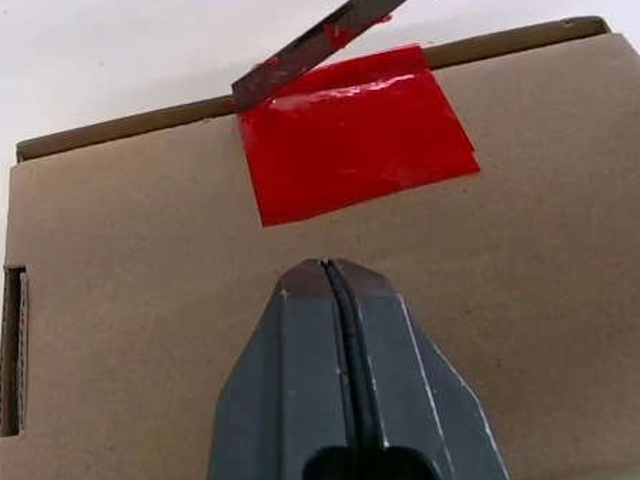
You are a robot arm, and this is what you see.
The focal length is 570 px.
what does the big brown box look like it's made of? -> cardboard
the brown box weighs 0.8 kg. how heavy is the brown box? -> 0.8 kg
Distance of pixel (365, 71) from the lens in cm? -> 13.6 cm, roughly.
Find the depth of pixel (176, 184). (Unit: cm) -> 11.9 cm from the camera.
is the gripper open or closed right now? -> it's closed
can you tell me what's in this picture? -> a dark gripper is over a brown cardboard box that has a shiny red patch near its edge, with a dark flat strip with red bits on it at the top.
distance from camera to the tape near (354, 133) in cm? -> Approximately 12.6 cm.
